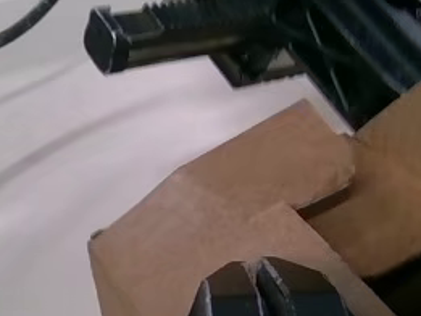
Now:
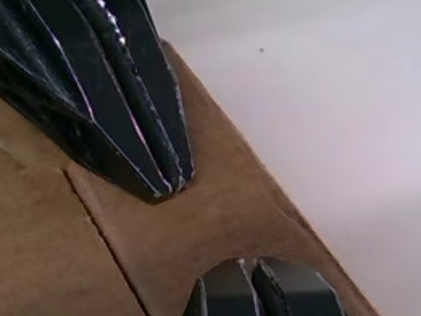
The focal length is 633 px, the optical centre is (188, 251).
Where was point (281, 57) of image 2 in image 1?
hidden
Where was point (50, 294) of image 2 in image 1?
out of view
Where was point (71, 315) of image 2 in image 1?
out of view
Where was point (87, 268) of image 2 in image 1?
out of view
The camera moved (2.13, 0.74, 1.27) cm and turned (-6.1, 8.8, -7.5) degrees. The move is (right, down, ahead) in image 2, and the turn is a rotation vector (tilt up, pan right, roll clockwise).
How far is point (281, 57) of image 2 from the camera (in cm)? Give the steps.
Match in image 1: hidden, so can't triangulate
Estimated depth ≈ 23.1 cm
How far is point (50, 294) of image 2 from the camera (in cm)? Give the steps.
Match in image 1: out of view, so can't triangulate
Estimated depth ≈ 10.3 cm
